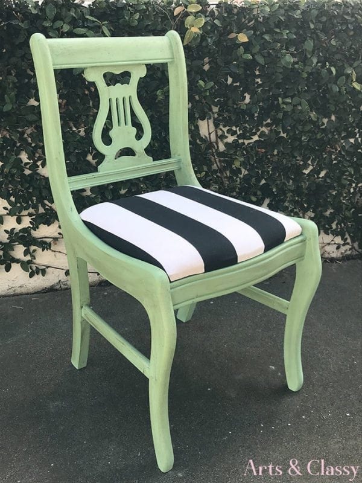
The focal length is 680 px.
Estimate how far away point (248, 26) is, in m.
1.967
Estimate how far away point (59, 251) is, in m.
2.138
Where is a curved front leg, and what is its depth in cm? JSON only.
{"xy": [161, 375], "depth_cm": 140.0}
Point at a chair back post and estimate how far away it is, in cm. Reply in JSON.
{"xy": [52, 129], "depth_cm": 151.0}
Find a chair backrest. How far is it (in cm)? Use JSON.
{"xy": [114, 105], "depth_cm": 163.6}
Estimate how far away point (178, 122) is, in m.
1.733
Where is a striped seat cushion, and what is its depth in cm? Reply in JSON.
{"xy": [189, 229], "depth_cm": 144.8}
